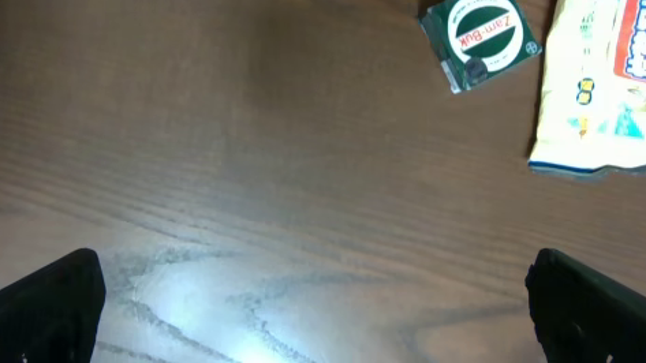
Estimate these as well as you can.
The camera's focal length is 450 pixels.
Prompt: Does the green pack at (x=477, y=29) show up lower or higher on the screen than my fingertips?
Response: In the image, the green pack at (x=477, y=29) appears higher than the fingertips.

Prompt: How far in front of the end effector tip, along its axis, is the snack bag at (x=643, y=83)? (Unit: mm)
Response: Roughly 207 millimetres ahead of the tips.

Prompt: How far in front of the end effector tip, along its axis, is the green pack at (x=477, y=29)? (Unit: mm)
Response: Roughly 230 millimetres ahead of the tips.

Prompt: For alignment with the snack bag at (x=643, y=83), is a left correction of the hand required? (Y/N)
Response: N

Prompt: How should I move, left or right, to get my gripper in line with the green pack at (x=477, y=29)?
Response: I'm going with right.

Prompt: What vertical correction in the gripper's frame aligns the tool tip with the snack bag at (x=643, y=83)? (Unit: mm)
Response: The gripper should go 37 millimetres down.

